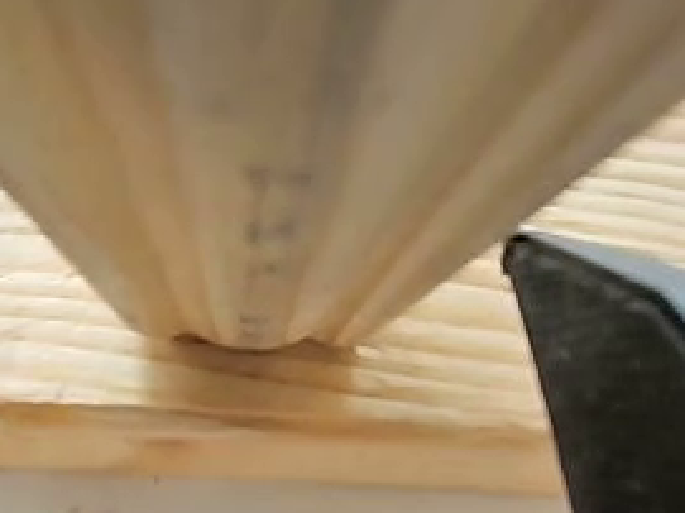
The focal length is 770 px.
**Find the real distance, not the image one, between the point at [18, 276] and the point at [302, 385]. Answer in cm. Write numbers in words.**
five centimetres

**Depth comparison between the point at [302, 385] and the point at [607, 387]: which is farther?**
the point at [302, 385]

**how far the point at [607, 387] from the point at [410, 350]
Answer in cm. Write numbers in words.**
five centimetres

**Find the distance between the point at [18, 276] and the camera. Answer in cm. Write numbers in words.**
twelve centimetres

**What's the depth to the point at [410, 350], in cm? Write numbers in words.**
thirteen centimetres

**From where this photo was taken, how far away is the point at [322, 39], in cm? Write numbers in words.**
five centimetres

